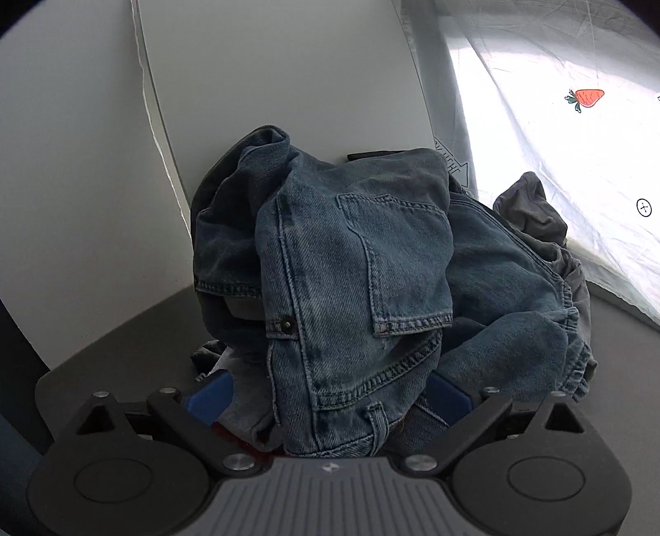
Checking: how far is the spot at pixel (79, 204) from my camera right now (inches)? Return JSON.
Answer: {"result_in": 12.2}
How far back from the lens is the spot at pixel (118, 285) (inches)? Return JSON.
Answer: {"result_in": 15.9}
Checking: how far is the spot at pixel (189, 133) from my camera right now (inches)? Return JSON.
Answer: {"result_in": 10.9}
How far apart are the spot at pixel (189, 133) and the spot at pixel (79, 204) in real space, point to point (inches)? Return JSON.
Answer: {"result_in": 8.1}
Distance from the spot at pixel (345, 124) to the spot at pixel (118, 285) (inches)? Return JSON.
Answer: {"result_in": 16.2}
